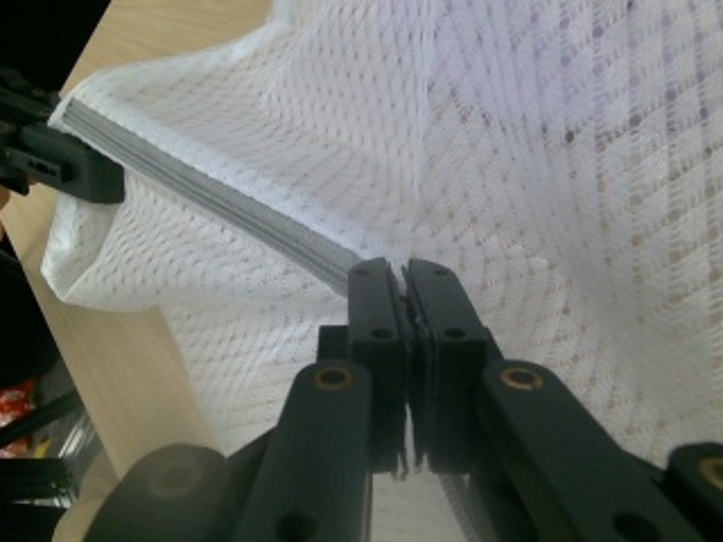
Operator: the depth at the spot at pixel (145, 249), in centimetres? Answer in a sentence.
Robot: From the lens, the spot at pixel (145, 249) is about 17.9 centimetres away.
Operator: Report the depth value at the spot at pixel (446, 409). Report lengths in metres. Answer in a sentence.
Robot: From the lens, the spot at pixel (446, 409) is about 0.076 metres away.
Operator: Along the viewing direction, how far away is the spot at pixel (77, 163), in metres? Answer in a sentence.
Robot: The z-distance from the camera to the spot at pixel (77, 163) is 0.165 metres.
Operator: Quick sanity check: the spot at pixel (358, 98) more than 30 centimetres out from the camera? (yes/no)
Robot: No.
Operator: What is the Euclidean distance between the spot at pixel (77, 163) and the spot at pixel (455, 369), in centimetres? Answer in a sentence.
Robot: A string stretched from the spot at pixel (77, 163) to the spot at pixel (455, 369) would measure 15.2 centimetres.
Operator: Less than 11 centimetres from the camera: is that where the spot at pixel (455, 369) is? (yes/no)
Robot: Yes.
